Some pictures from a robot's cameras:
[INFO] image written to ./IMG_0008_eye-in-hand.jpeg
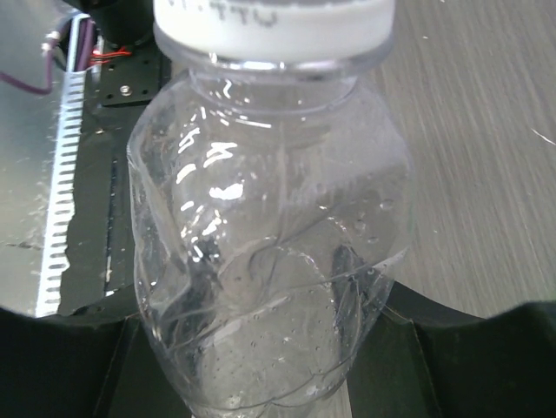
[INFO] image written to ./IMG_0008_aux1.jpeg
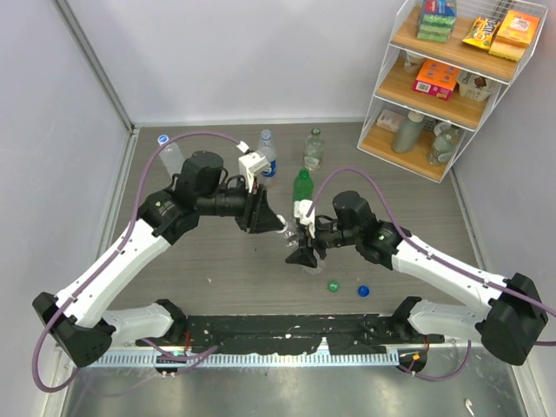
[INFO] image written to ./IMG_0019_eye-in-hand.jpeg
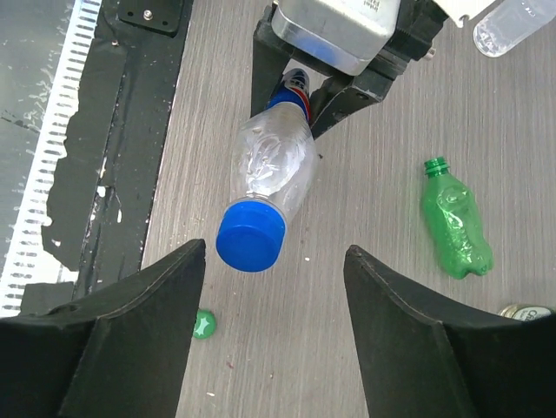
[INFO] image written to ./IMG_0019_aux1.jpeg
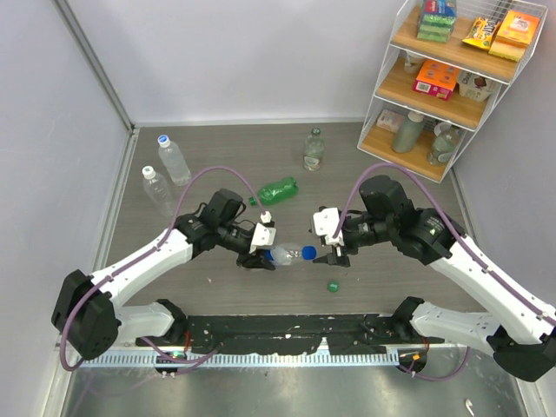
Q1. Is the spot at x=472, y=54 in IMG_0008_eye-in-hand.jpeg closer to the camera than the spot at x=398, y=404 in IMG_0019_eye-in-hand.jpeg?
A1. no

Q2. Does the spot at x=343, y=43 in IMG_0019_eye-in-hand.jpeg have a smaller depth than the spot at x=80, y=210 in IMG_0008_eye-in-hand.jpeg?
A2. yes

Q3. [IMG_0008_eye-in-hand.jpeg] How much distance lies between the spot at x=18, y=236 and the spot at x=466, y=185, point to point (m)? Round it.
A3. about 0.44 m

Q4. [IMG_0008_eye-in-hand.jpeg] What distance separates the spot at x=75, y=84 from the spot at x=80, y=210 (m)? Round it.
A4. about 0.16 m

